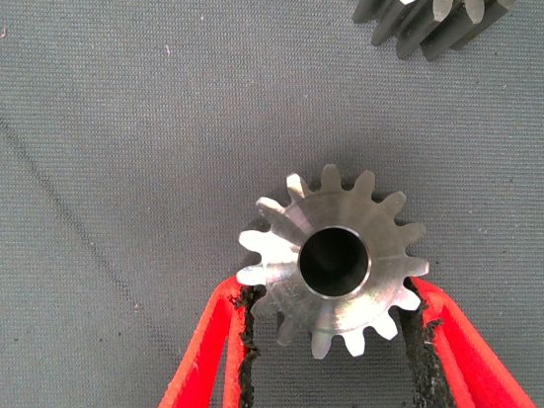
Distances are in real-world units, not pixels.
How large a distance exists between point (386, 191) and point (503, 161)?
0.036 m

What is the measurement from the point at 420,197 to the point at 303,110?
0.133 ft

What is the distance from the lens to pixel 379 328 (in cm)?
8.6

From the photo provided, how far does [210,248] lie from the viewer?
10.5 centimetres

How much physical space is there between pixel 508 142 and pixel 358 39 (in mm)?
52

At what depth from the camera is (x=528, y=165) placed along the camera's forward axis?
10.6cm

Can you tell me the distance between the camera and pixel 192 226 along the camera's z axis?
10.5 centimetres

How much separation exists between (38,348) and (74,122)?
0.061 m

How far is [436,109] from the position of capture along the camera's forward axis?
4.17 inches

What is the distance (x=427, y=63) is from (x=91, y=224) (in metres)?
0.103

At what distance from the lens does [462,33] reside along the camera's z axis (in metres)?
0.087

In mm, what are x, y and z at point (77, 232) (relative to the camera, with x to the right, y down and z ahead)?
(-52, 8, 105)

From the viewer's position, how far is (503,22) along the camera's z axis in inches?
4.16

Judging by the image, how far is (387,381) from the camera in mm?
106

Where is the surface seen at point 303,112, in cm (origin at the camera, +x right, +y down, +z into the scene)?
(0.9, -2.5, 10.5)

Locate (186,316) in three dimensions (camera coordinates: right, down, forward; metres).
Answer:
(-0.023, 0.030, 0.105)

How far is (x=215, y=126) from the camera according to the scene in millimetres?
105

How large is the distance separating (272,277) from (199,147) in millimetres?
41
